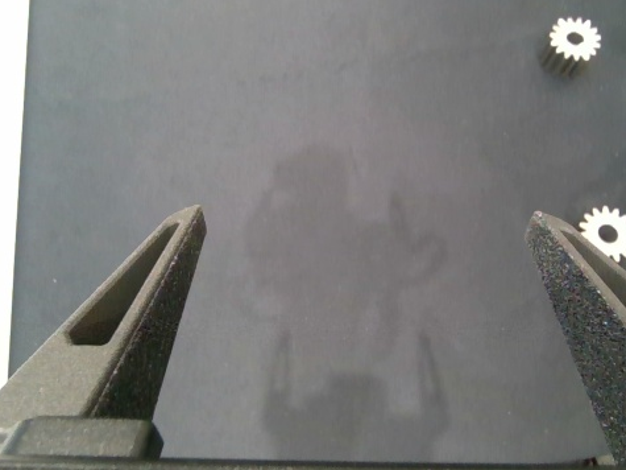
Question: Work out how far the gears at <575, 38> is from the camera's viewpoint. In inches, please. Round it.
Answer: 14 in

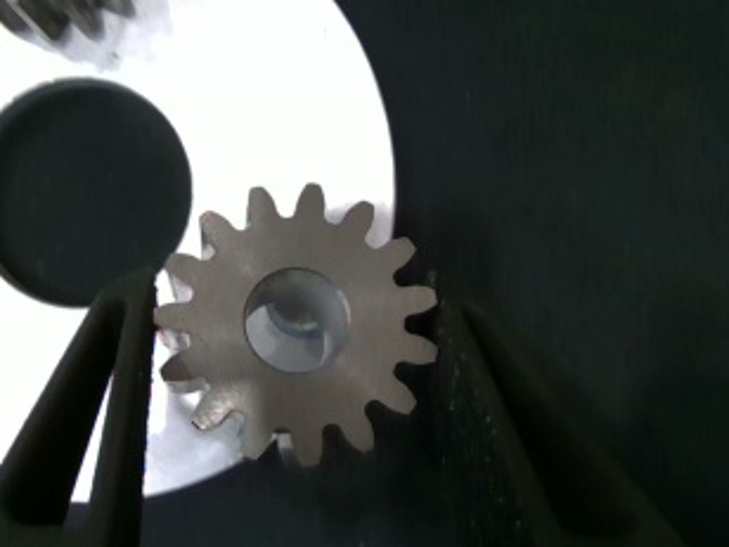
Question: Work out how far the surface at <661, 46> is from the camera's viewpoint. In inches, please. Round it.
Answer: 7 in

